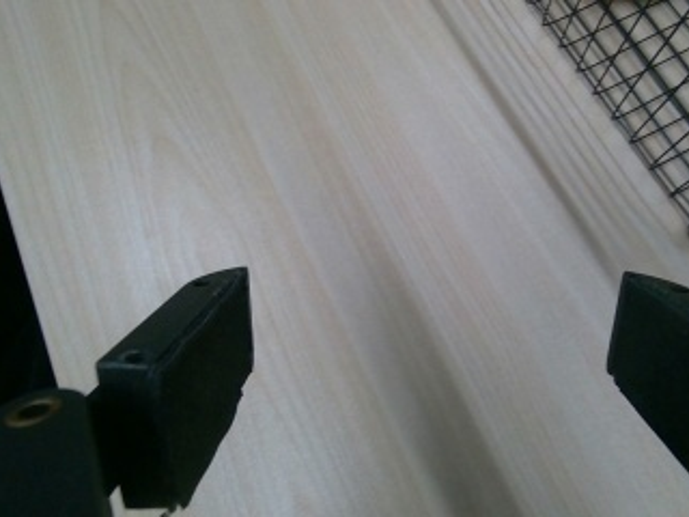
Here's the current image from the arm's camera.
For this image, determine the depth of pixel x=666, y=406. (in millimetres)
Approximately 76 millimetres

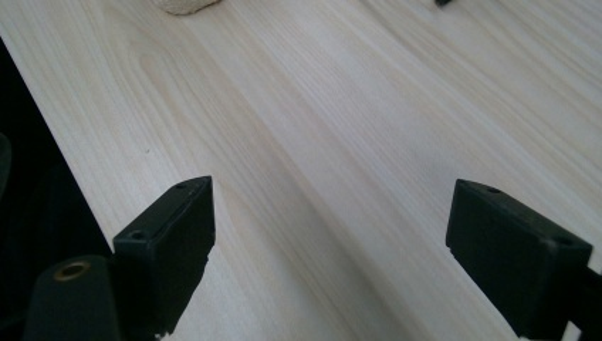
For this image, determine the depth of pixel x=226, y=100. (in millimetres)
Approximately 185 millimetres

